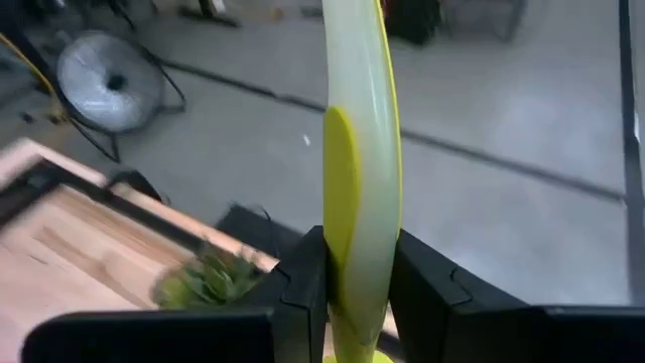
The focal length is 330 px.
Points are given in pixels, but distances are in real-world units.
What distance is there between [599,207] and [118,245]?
6.173ft

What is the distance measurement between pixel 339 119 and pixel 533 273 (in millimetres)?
1537

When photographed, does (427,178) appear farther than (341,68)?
Yes

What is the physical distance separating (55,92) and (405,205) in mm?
1795

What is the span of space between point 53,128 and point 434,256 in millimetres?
2663

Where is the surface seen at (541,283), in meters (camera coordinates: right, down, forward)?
(0.847, 0.409, 1.283)

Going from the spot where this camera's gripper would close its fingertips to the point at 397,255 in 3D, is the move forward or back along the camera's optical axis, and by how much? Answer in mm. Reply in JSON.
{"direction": "back", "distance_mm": 25}

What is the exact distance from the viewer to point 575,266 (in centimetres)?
132.3

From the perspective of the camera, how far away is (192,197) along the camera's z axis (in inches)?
65.25

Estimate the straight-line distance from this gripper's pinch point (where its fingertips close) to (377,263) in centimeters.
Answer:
2.7

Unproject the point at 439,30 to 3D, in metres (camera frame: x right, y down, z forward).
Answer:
(0.910, -1.232, 2.651)

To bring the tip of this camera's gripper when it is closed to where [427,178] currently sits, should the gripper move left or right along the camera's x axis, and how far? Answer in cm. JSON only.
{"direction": "right", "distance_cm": 49.5}

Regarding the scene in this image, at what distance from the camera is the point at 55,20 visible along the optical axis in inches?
115.91

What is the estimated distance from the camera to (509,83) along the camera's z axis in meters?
2.166

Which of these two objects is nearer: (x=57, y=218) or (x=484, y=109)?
(x=57, y=218)

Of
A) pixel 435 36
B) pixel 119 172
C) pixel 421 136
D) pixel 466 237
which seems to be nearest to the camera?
pixel 119 172

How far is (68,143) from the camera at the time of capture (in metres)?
1.944

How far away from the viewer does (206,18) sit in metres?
2.986

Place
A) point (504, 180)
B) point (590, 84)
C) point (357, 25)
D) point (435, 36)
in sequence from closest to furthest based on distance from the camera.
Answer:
1. point (357, 25)
2. point (504, 180)
3. point (590, 84)
4. point (435, 36)

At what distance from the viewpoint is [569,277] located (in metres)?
1.292

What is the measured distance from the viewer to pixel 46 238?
1.664 feet

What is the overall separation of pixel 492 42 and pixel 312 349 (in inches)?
116.53

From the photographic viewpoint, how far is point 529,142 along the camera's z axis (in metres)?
1.797

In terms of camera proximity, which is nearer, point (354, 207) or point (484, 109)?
point (354, 207)

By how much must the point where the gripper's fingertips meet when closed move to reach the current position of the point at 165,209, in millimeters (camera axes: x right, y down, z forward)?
(-275, 27, 415)

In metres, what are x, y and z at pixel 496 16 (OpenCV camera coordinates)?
(1.334, -1.311, 2.568)

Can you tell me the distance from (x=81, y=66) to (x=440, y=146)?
75.34 inches
